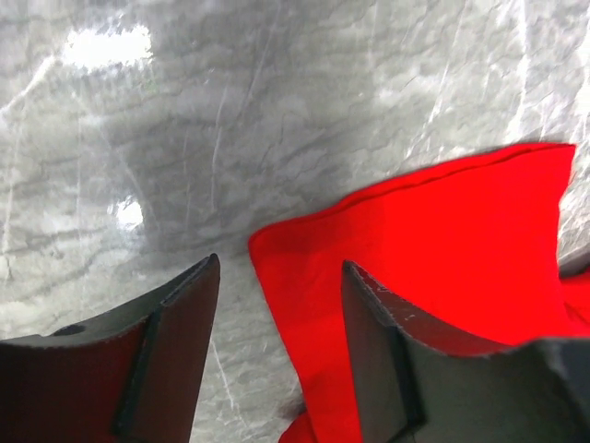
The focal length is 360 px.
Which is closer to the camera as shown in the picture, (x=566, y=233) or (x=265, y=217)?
(x=265, y=217)

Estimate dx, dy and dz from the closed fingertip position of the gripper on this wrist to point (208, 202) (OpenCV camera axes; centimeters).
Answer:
(-2.9, -2.7, 0.1)

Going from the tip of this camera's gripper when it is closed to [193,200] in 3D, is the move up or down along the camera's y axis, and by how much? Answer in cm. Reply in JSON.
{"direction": "up", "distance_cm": 2.7}

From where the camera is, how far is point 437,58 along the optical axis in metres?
0.148

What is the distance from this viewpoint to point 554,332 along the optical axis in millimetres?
229

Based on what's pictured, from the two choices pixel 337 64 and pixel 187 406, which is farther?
pixel 337 64

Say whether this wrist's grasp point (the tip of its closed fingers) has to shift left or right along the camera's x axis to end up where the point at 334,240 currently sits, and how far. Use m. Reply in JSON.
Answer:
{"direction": "right", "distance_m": 0.025}

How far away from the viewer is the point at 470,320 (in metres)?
0.214

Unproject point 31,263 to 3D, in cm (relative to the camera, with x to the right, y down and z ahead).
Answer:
(-10.5, 1.6, 14.4)

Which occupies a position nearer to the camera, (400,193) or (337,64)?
(337,64)

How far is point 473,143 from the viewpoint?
17.0 centimetres

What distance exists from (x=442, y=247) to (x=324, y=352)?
0.280 feet

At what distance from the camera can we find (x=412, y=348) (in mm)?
63

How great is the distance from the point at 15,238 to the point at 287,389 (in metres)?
0.157

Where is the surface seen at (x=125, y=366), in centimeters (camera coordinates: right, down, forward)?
(-3.3, 2.8, 6.9)

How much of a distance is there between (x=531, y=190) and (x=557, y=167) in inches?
0.64

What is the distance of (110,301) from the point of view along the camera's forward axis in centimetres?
15.9

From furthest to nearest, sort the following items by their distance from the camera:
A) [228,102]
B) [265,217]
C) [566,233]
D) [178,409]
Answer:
[566,233], [265,217], [228,102], [178,409]

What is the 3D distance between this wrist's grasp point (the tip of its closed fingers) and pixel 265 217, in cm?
2.4

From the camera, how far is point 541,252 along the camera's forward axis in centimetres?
20.5

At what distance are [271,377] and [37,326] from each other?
11.8 centimetres

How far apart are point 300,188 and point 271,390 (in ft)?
0.407

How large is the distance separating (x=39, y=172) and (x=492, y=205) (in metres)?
0.202

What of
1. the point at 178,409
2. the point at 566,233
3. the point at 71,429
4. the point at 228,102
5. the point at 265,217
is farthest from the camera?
the point at 566,233

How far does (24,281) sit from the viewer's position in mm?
146

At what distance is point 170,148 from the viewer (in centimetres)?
13.8

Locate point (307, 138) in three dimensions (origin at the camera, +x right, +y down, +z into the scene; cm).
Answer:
(0.6, -3.5, 14.9)
